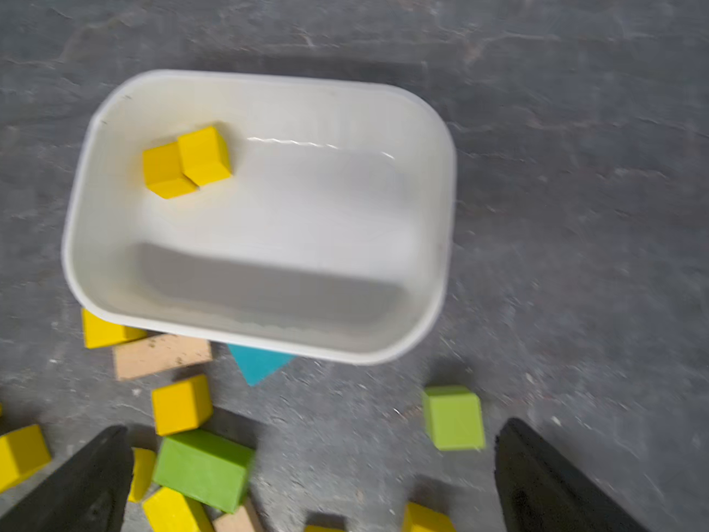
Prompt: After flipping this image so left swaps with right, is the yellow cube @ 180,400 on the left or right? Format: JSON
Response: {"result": "right"}

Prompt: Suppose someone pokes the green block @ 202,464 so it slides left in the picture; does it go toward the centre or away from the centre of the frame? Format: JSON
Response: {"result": "away from the centre"}

